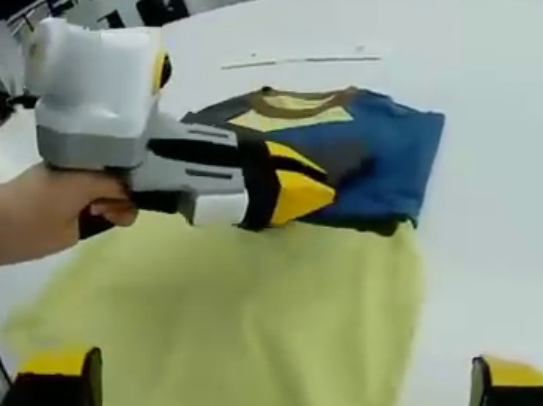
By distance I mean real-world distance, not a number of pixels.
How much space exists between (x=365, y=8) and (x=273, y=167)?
0.630 metres

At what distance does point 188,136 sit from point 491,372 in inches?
8.12

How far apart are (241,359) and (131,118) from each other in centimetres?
15.4

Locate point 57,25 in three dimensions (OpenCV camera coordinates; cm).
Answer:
(-9.7, -7.9, 11.1)

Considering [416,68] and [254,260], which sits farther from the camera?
[416,68]

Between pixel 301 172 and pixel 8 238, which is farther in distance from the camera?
pixel 301 172

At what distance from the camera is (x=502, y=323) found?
154mm

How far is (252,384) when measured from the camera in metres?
0.179

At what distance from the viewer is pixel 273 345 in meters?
0.194

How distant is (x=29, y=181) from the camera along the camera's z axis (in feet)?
0.482

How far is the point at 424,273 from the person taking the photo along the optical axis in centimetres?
19.6

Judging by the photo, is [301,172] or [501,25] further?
[501,25]

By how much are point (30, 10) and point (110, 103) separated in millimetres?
6866

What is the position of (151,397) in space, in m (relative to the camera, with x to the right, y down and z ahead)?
(-0.082, 0.131, 0.187)

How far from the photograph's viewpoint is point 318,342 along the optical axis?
187 millimetres

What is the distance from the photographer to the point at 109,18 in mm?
2781

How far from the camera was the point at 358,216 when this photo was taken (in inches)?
9.51
